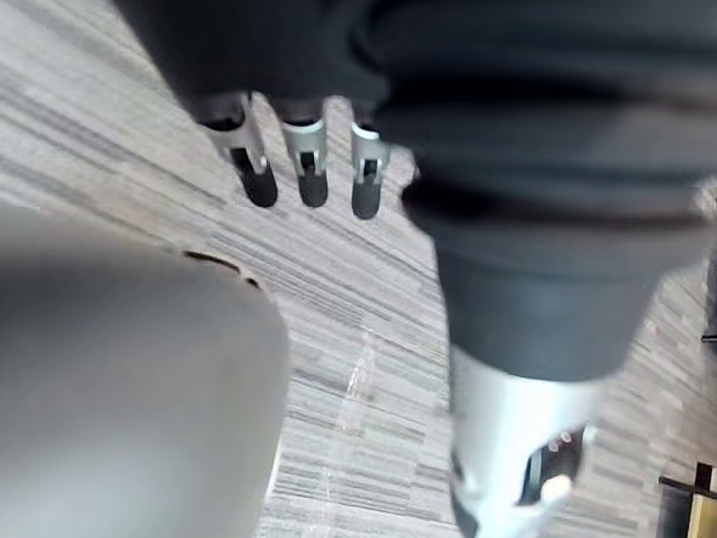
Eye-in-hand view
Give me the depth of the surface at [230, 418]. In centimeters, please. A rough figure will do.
13 cm

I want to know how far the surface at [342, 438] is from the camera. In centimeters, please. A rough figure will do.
65 cm

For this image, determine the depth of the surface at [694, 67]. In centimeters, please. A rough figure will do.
4 cm

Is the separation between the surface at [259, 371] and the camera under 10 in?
yes

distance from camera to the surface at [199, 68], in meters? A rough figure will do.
0.08 m

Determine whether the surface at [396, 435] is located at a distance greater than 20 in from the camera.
yes

